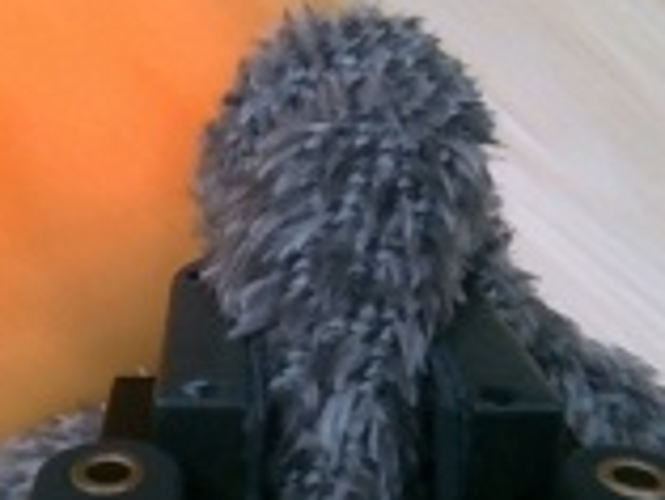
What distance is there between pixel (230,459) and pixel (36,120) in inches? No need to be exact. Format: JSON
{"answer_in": 3}

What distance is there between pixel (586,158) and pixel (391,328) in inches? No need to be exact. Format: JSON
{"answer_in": 6}

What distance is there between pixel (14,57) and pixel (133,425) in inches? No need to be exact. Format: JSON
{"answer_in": 3}

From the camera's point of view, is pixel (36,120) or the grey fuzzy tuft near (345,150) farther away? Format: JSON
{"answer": "pixel (36,120)"}

